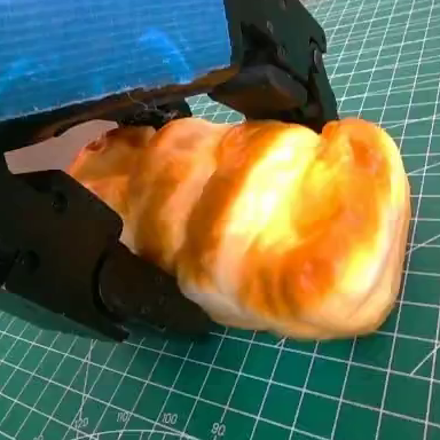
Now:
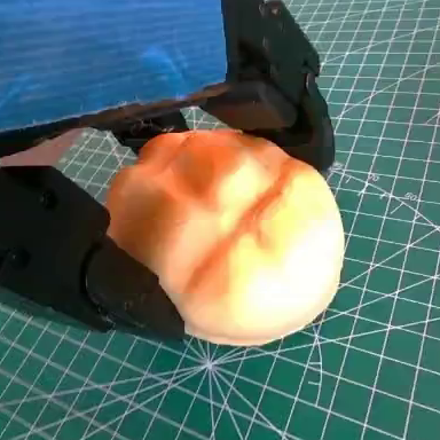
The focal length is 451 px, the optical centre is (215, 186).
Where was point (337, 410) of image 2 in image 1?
out of view
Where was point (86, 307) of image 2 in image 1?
on the gripper
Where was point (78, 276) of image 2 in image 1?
on the gripper
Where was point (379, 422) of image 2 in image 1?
out of view
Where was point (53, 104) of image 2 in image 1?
on the gripper
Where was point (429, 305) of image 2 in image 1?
out of view
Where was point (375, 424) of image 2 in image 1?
out of view
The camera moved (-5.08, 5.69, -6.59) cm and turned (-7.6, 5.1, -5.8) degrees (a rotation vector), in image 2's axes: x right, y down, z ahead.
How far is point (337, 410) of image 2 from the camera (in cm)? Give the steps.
Match in image 1: out of view, so can't triangulate
Depth ≈ 12.1 cm
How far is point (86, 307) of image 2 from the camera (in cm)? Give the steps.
Match in image 1: it moves with the camera, so can't triangulate
Depth ≈ 9.0 cm
